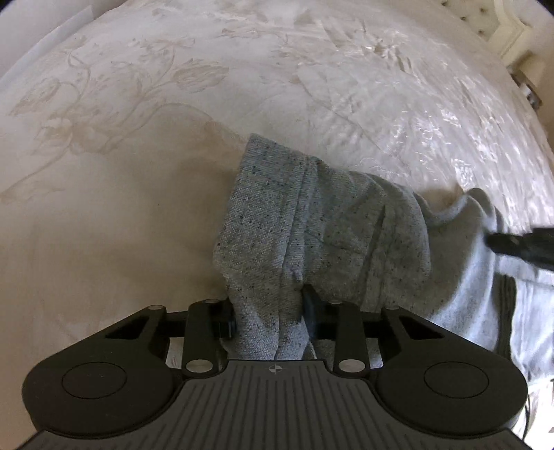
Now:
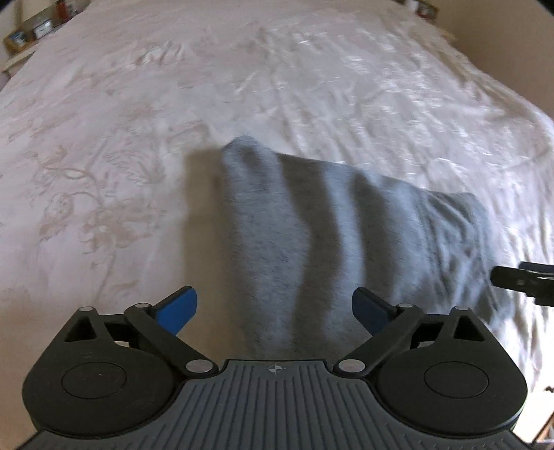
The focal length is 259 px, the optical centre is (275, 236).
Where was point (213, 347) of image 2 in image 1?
hidden
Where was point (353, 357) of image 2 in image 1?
on the gripper
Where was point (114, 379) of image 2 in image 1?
on the gripper
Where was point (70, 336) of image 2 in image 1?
on the gripper
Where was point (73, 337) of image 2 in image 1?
on the gripper
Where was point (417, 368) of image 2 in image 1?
on the gripper
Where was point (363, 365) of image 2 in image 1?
on the gripper
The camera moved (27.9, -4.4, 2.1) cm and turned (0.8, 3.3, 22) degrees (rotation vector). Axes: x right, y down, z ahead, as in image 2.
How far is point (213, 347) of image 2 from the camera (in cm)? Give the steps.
In image 1: hidden, so can't triangulate
Depth ~ 17.1 cm
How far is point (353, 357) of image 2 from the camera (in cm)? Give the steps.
In image 1: it moves with the camera, so can't triangulate
Depth ~ 6.4 cm
